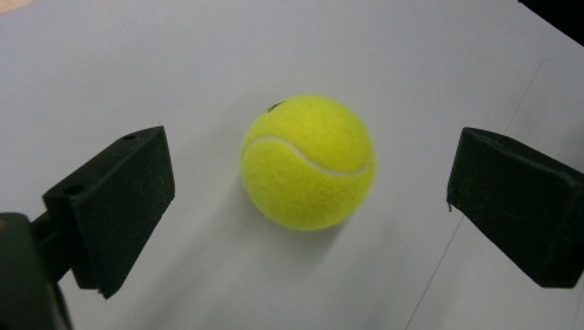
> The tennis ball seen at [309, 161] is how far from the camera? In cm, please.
12 cm.
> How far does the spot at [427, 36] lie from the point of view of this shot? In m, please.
0.27 m.
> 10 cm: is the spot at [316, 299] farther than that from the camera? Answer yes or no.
Yes.
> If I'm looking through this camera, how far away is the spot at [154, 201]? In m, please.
0.08 m.
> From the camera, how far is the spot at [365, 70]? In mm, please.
231 mm.
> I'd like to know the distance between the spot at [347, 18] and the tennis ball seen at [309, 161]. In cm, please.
18 cm.
